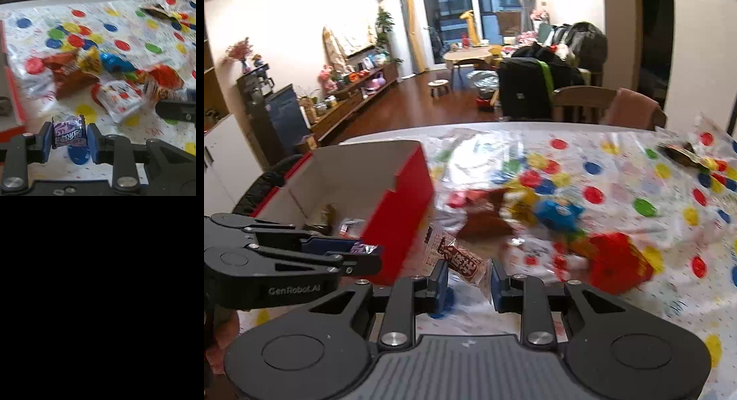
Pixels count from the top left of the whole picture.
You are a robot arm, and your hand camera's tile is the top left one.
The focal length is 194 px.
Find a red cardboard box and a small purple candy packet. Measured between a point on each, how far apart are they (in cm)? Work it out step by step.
Red cardboard box: pixel (13, 84), depth ≈ 22.5 cm
Small purple candy packet: pixel (67, 134), depth ≈ 14.3 cm
Difference in the image plane ≈ 7.6 cm
Depth difference = 22.5 − 14.3 = 8.2 cm
Total distance = √(difference in the image plane² + depth difference²) = √(7.6² + 8.2²) = 11.2 cm
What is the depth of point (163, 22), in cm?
63.5
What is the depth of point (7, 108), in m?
0.293
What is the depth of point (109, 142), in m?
0.103
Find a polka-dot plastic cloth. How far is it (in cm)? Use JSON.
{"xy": [153, 35], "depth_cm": 55.9}
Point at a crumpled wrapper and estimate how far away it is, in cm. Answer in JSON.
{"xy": [117, 63], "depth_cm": 37.4}
